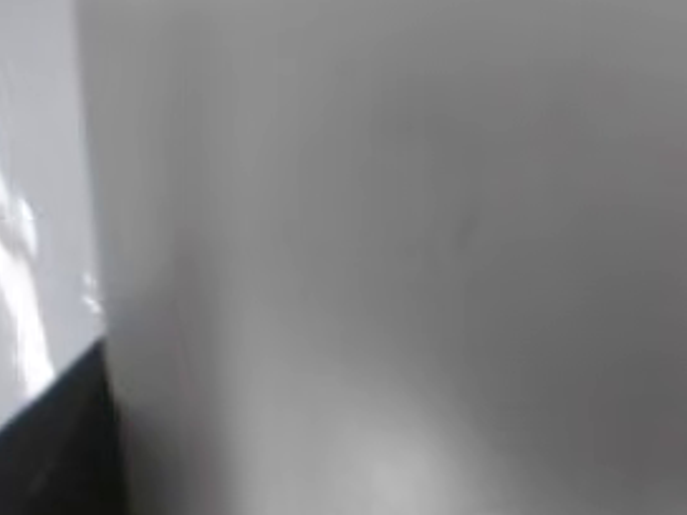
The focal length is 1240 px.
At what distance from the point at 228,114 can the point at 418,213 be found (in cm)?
1.6

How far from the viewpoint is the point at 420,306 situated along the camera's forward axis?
9.7 centimetres

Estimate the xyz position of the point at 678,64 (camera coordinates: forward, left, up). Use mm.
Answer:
(87, -24, 14)

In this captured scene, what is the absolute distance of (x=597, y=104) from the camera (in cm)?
8.9

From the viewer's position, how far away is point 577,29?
8.7 cm

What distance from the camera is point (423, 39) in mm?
89

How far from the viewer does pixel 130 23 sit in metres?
0.09

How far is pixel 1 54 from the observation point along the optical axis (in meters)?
0.14

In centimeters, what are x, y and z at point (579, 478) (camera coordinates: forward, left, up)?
(10.1, -1.9, -1.8)

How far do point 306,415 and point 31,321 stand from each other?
6.6cm

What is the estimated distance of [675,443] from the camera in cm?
9.8

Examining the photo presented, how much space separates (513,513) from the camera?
0.10 m

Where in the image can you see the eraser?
(498, 155)

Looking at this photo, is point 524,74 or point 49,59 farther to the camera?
point 49,59
